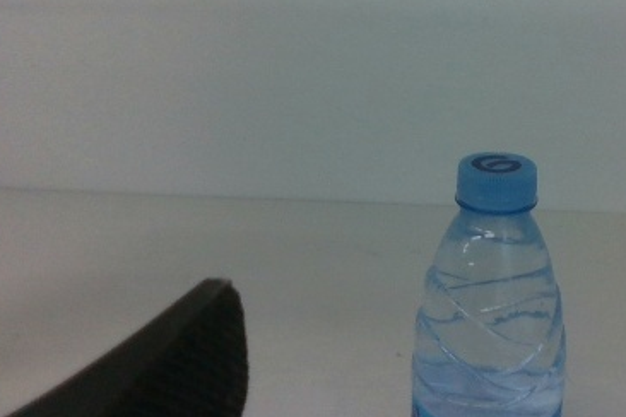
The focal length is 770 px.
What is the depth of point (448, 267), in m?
0.31
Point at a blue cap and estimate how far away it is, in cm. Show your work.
Position in the image: (498, 175)
Opposite edges: (457, 182), (536, 182)
Size in the image = 536 - 457 = 79 px
Physical size ≈ 3.1 cm
Depth = focal length · physical size / size in the image = 770 · 3.1 / 79 = 30.2 cm
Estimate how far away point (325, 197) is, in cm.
66.0
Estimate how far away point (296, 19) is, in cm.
60.7
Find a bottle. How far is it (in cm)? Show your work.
Position in the image: (491, 328)
Opposite edges: (425, 292), (558, 292)
Size in the image = 558 - 425 = 133 px
Physical size ≈ 5.5 cm
Depth = focal length · physical size / size in the image = 770 · 5.5 / 133 = 31.8 cm
